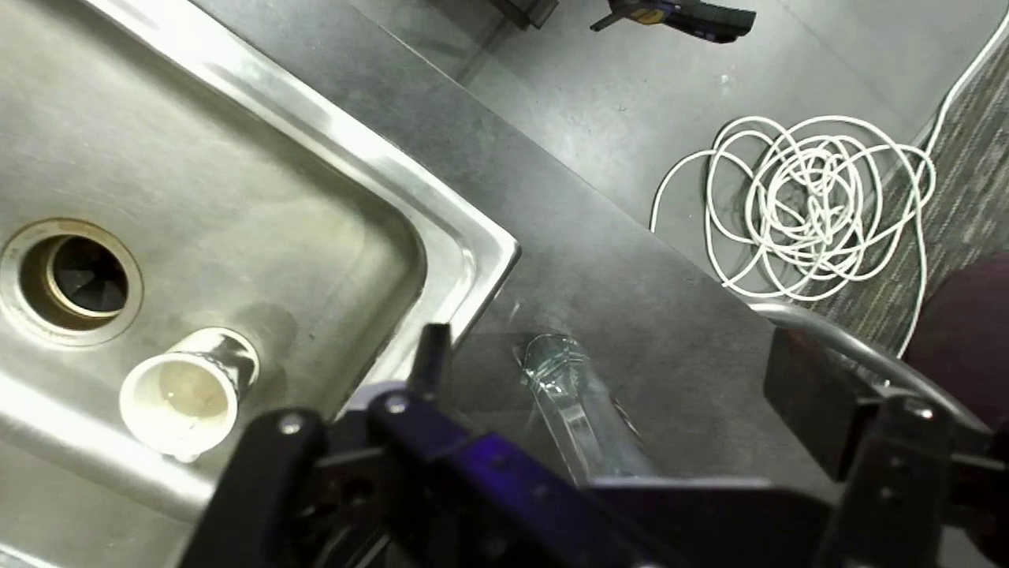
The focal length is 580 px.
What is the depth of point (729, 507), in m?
0.090
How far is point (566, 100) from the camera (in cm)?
124.4
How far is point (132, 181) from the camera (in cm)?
48.4
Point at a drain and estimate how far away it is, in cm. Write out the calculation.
Position in the image: (72, 286)
Opposite edges: (70, 220), (70, 344)
Apparent size = 344 - 220 = 124 px
True size ≈ 11.1 cm
Distance = focal length · true size / apparent size = 580 · 11.1 / 124 = 51.9 cm
